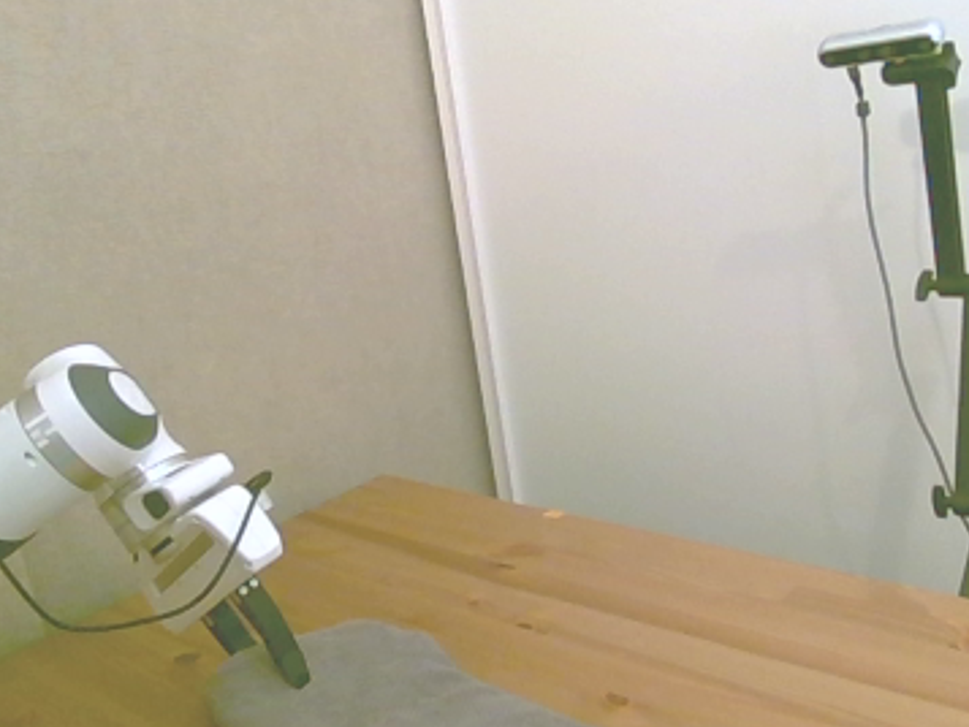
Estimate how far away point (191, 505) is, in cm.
86.8
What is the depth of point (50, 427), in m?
0.810
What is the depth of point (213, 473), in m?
0.888
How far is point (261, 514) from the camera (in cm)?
88.4
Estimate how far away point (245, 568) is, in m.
0.868
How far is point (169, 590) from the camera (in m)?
0.957
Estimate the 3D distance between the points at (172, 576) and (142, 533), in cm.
6.9
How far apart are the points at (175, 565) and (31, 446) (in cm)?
18.5
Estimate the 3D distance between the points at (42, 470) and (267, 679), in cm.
27.7
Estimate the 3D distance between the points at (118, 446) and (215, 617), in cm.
20.4
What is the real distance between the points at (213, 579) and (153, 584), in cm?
10.6
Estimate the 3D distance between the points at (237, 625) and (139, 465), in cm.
17.1
